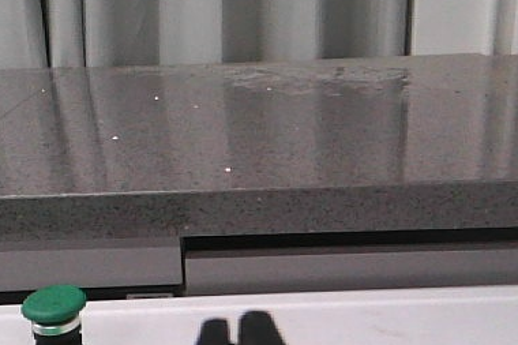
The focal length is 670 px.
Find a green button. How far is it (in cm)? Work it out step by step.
Pixel: (57, 303)
Endpoints: (22, 305), (83, 305)
Size in pixels = 83 - 22 = 61 px
Actual size ≈ 3.8 cm
Depth = focal length × actual size / size in pixels = 670 × 3.8 / 61 = 41.7 cm
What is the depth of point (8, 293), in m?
0.570
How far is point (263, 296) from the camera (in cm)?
56.4
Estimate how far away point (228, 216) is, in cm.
53.7
